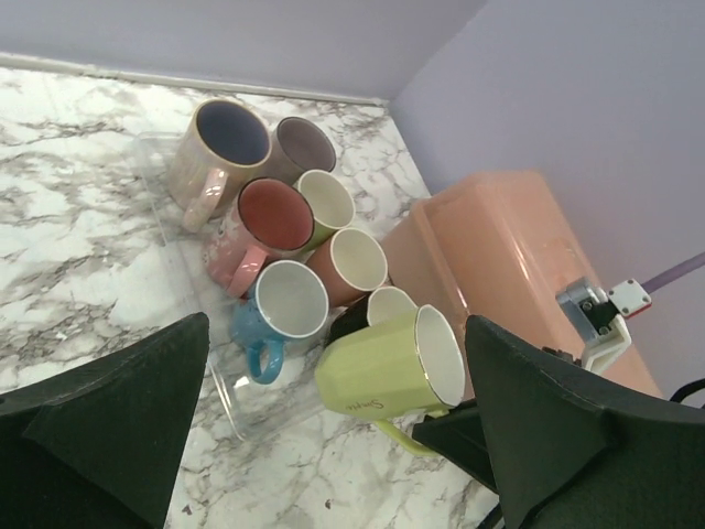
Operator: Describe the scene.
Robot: Several mugs and cups are grouped together on and around a clear tray on a marble-patterned surface. A glossy pinkish-orange container sits beside them against a pale wall. Dark gripper fingers reach in from the bottom of the view.
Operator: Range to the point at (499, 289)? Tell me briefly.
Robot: Around 54.2 cm.
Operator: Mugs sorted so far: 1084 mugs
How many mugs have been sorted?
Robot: So far, 1084 mugs have been sorted.
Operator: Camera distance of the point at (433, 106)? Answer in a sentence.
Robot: It's roughly 85.0 cm from the lens.
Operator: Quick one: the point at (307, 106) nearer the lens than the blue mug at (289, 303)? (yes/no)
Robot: no
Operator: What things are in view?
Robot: Mugs, cups, a clear tray, a pinkish-orange container, gripper fingers
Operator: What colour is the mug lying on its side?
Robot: Light yellow-green
